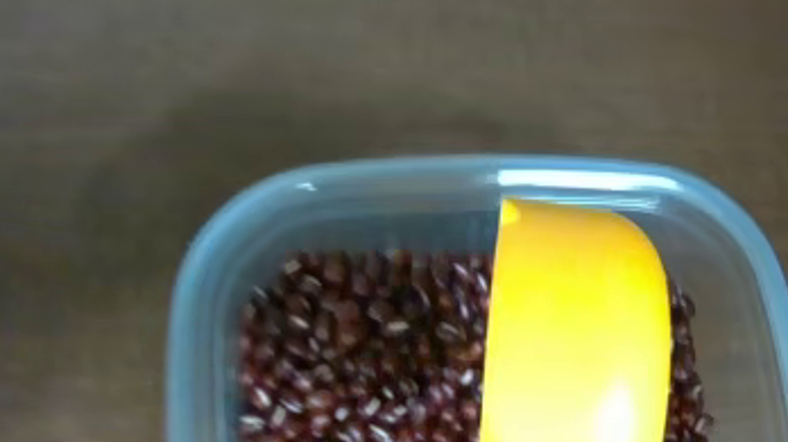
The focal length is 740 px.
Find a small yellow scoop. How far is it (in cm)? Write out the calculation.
Location: (576, 372)
Opposite edges: (485, 391), (664, 404)
Size in the image = √((664 − 485)² + (404 − 391)²) = 179 px
Real size ≈ 2.4 cm
Distance = focal length × real size / size in the image = 740 × 2.4 / 179 = 9.9 cm
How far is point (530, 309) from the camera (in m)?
0.095
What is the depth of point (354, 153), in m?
0.270
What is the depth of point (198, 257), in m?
0.172
